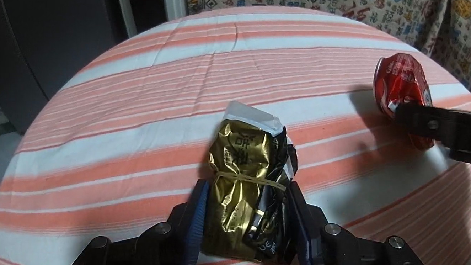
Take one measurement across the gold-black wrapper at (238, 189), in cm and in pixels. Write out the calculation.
Actual size ≈ 3.5 cm
Edge pixels: (211, 188), (284, 193)
Size in the image = √((284 − 211)² + (193 − 188)²) = 73 px
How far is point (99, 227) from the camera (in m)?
0.099
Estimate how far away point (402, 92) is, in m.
0.128
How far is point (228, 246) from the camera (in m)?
0.090
